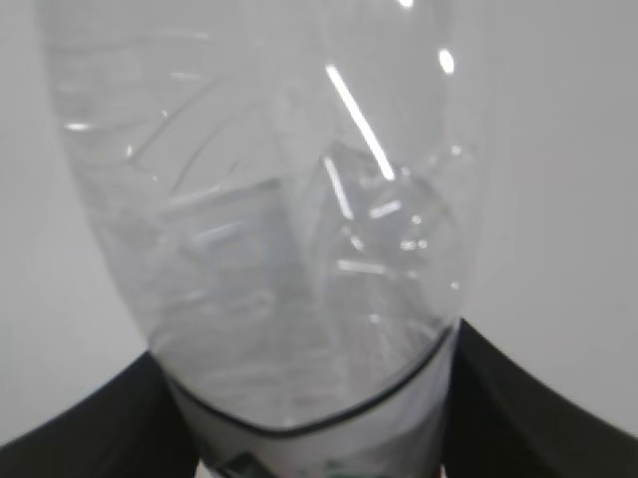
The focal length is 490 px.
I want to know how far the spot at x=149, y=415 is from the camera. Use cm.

7.5

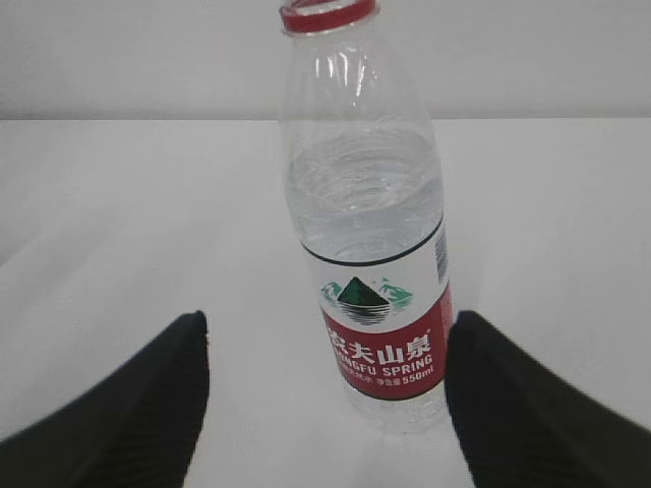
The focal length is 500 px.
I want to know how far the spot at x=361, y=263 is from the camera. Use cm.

19.5

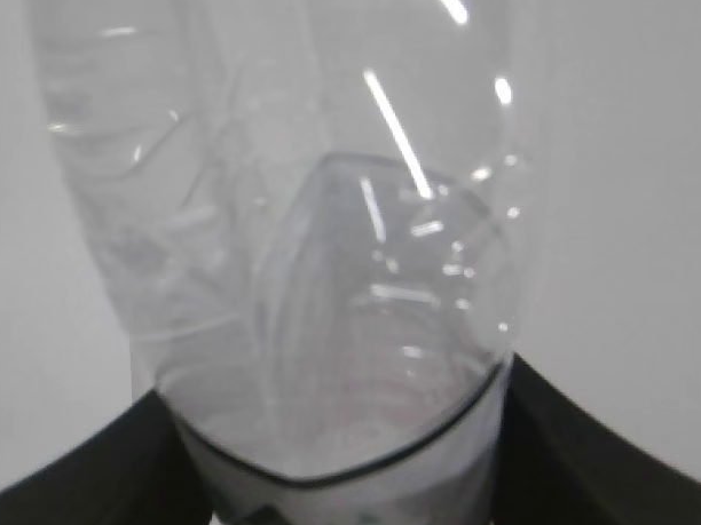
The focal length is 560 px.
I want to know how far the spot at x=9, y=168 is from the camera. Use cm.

34.7

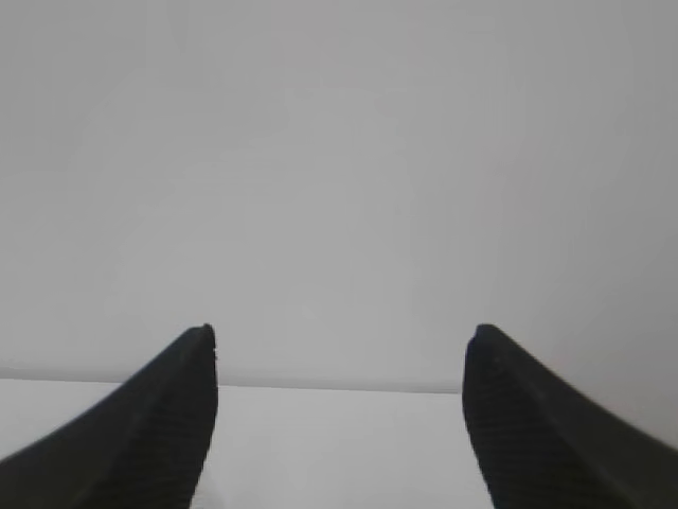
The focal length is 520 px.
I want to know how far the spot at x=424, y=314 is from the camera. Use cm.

62.4

